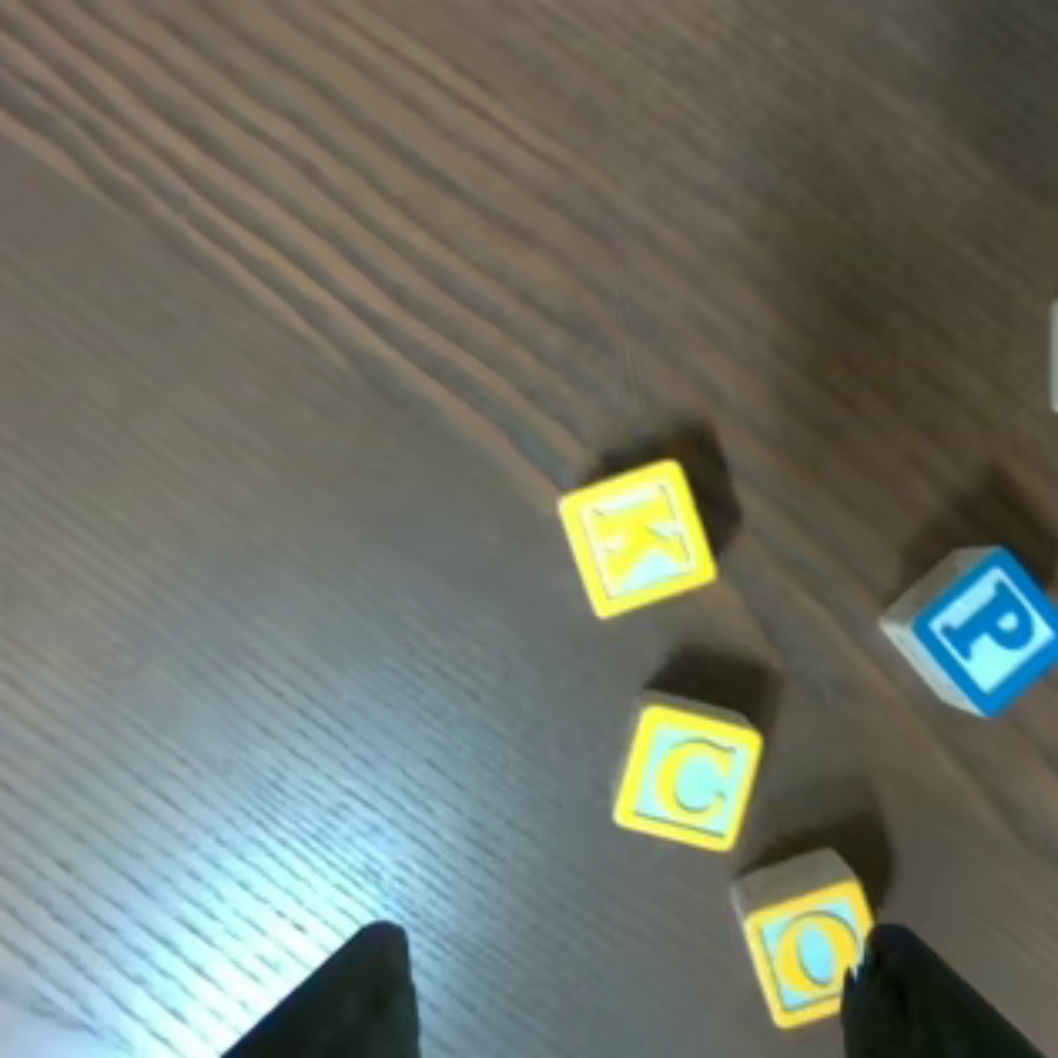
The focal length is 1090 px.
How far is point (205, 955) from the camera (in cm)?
28.6
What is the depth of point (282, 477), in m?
0.282
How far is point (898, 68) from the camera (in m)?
0.282
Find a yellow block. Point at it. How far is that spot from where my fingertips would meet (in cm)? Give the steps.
Where the fingertips would meet: pixel (612, 988), depth ≈ 9.5 cm
Yellow block: pixel (634, 530), depth ≈ 25.4 cm
Ahead = object depth - fingertip depth = 25.4 - 9.5 = 15.9 cm
Right of the fingertips ≈ 0.4 cm
Down from the fingertips ≈ -5.1 cm
Straight-line distance = sqrt(ahead^2 + right^2 + down^2) = sqrt(15.9^2 + 0.4^2 + (-5.1)^2) = 16.7 cm
